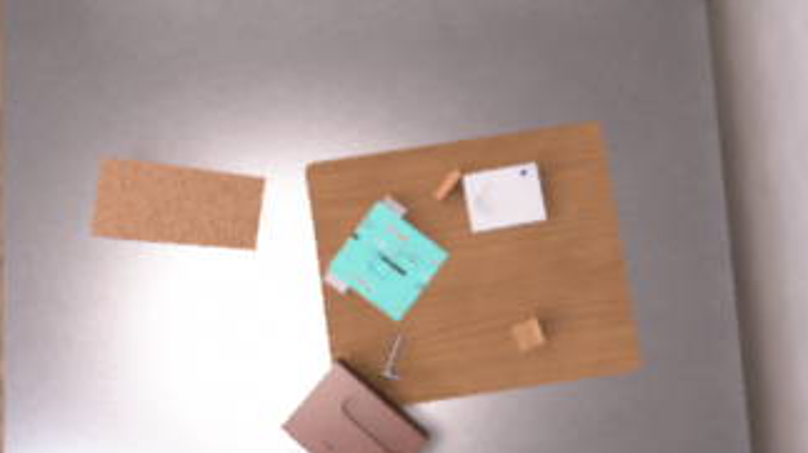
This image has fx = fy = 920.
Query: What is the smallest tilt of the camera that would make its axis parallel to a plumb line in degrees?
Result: 6
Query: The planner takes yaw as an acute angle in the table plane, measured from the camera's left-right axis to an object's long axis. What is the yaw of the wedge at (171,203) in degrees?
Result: 6
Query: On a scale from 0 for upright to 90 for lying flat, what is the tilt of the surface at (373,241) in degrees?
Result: 74
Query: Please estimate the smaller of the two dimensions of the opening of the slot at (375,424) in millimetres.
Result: 28
